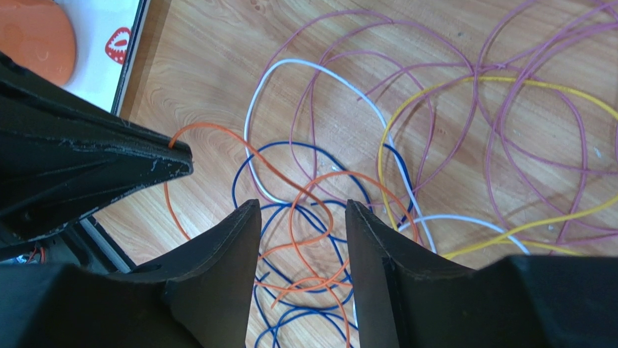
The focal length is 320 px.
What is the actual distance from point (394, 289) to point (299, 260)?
169mm

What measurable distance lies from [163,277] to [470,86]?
16.5 cm

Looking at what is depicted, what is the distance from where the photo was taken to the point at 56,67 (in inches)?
11.20

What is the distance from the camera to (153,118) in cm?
27.0

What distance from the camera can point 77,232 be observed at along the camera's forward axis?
1.152ft

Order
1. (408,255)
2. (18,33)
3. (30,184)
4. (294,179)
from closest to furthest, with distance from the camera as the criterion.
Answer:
(408,255) → (30,184) → (294,179) → (18,33)

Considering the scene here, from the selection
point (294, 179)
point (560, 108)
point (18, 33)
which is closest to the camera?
point (560, 108)

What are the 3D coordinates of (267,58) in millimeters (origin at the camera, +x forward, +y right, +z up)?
(213, -28, 77)

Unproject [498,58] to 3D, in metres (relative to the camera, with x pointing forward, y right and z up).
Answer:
(0.157, 0.093, 0.057)

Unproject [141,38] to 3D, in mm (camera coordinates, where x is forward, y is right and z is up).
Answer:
(259, -139, 112)

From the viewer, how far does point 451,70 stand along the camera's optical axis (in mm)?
167

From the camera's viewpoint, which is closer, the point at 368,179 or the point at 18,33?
the point at 368,179

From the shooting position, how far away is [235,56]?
0.22m

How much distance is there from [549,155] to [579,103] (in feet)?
0.09

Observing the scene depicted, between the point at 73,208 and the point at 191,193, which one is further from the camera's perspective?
the point at 191,193

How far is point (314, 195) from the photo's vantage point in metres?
0.21

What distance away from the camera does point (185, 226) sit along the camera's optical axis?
275 millimetres

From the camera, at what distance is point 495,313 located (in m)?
0.04

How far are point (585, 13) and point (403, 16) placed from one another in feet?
0.26

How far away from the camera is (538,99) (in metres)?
0.15

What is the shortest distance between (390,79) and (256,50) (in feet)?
0.31

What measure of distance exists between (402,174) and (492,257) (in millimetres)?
65

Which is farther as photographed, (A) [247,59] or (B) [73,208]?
(A) [247,59]
